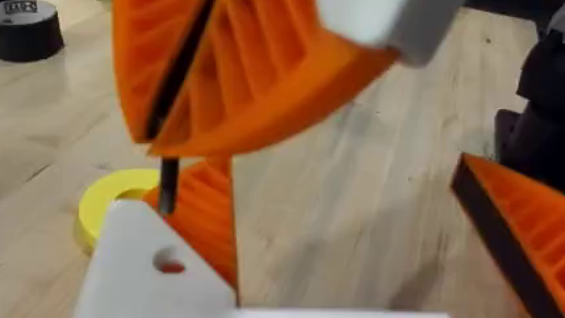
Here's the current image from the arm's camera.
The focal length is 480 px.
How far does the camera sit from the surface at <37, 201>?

around 37.4cm

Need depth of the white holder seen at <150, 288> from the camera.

around 9.8cm

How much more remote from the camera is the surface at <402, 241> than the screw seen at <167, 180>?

around 28.2cm

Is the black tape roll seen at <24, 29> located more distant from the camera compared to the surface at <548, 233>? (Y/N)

Y

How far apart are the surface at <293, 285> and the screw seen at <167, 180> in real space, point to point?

around 24.6cm

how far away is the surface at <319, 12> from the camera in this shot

around 10.3cm

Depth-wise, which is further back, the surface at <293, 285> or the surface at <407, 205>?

the surface at <407, 205>

